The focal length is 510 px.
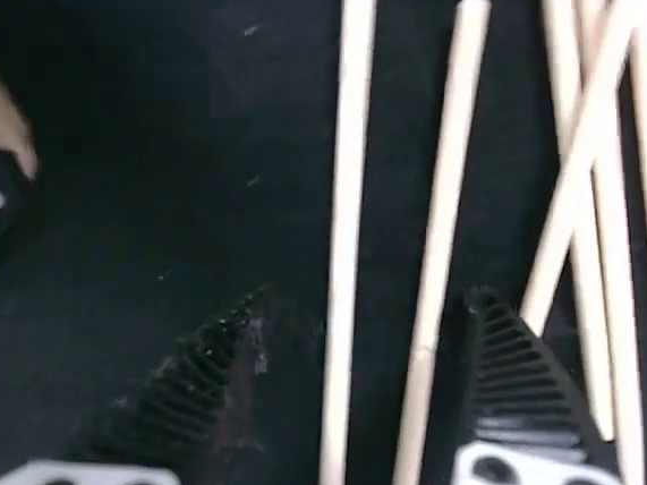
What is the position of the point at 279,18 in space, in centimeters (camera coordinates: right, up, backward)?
(-1.0, 5.1, -11.6)

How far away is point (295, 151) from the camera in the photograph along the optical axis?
0.12 metres

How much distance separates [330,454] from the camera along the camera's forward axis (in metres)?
0.13

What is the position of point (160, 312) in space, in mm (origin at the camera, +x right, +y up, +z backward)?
(-40, -17, -127)

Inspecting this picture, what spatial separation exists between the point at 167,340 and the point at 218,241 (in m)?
0.03

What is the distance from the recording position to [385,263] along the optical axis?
12.6cm

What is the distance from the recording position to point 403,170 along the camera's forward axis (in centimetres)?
12.2

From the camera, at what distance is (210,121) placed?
119mm

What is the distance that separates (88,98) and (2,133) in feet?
0.07

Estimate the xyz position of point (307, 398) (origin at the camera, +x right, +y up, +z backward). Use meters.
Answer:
(-0.004, -0.041, -0.133)

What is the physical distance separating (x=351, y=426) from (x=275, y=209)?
60 millimetres

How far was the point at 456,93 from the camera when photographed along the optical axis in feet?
0.39

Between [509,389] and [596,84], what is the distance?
73 millimetres

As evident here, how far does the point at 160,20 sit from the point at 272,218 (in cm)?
5.1

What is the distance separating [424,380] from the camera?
130mm

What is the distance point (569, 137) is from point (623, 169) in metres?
0.02

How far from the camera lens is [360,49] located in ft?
0.38

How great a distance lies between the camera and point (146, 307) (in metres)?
0.13
